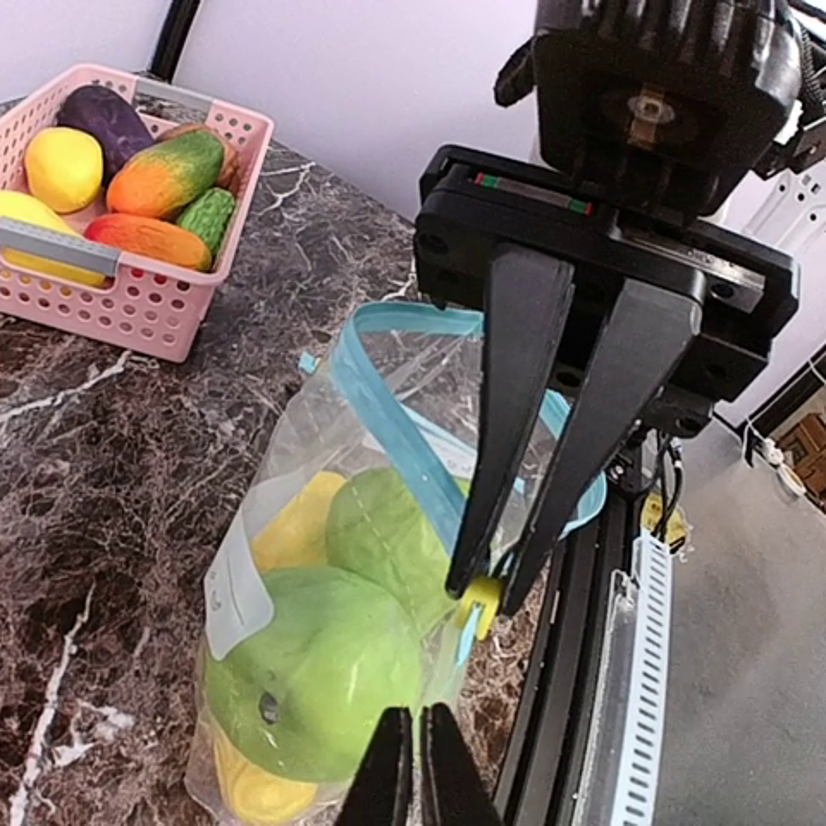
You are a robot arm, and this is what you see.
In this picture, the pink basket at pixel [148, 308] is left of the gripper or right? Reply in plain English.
The pink basket is positioned to the gripper's left.
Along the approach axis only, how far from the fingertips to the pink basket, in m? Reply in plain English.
In the pointing direction, the distance still to close between the jaws and the pink basket is 0.271 metres.
